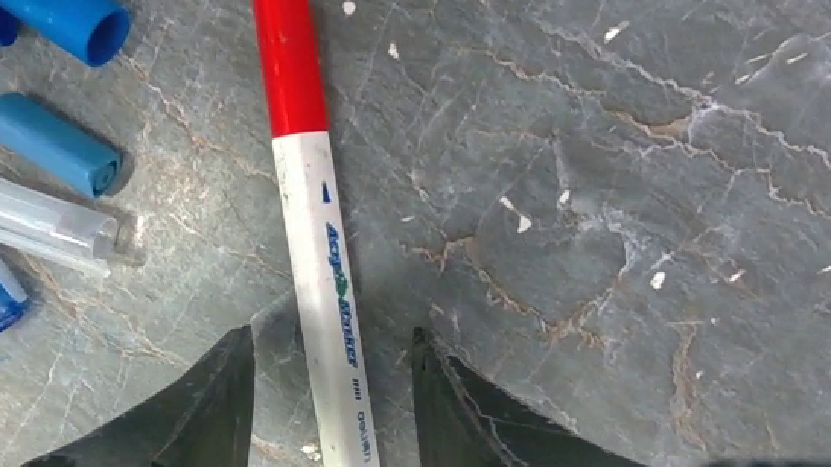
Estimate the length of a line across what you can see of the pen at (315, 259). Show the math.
True span ≈ 1.2 cm
Edges: (292, 263), (347, 255)
Span in pixels = √((347 − 292)² + (263 − 255)²) = 56 px
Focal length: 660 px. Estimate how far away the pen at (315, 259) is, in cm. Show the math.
Distance = focal length × true span ÷ span in pixels = 660 × 1.2 ÷ 56 = 14.1 cm
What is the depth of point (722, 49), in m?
0.133
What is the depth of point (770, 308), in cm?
14.0
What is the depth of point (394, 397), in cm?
15.7
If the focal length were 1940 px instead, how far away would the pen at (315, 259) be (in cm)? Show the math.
Distance = focal length × true span ÷ span in pixels = 1940 × 1.2 ÷ 56 = 41.6 cm
